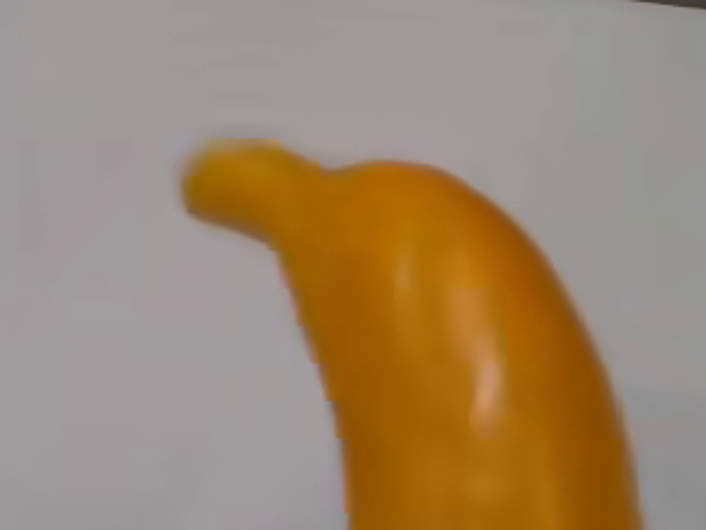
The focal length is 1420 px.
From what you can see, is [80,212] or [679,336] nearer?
[679,336]

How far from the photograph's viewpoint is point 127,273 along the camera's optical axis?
1.598 feet

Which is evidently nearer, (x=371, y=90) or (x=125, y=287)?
(x=125, y=287)

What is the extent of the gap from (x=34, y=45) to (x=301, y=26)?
11.8 centimetres

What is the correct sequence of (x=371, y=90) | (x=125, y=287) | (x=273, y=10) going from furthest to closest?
(x=273, y=10) → (x=371, y=90) → (x=125, y=287)

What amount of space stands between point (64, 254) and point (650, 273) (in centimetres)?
20.3

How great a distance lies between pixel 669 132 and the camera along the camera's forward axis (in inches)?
18.89

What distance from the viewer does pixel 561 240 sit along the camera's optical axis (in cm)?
45.1

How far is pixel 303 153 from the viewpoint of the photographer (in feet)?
1.70

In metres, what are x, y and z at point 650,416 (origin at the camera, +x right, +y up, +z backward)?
(0.082, -0.042, -0.387)

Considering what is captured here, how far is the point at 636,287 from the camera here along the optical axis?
42.6 cm

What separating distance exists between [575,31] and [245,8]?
0.15 metres

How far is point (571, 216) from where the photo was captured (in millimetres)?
458

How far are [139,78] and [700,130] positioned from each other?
23.1cm

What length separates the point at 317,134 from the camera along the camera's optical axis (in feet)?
1.72

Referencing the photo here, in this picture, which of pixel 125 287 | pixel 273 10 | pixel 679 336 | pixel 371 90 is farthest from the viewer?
pixel 273 10

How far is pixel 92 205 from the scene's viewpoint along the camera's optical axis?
0.52 m

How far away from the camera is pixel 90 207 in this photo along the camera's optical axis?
521 millimetres

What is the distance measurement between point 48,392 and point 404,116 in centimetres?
16.4

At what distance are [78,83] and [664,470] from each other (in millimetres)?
318

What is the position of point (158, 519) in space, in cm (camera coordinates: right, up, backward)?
(-5.3, -7.0, -40.0)

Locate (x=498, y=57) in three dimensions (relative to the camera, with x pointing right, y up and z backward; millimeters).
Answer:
(55, 79, -537)

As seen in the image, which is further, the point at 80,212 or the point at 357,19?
the point at 357,19
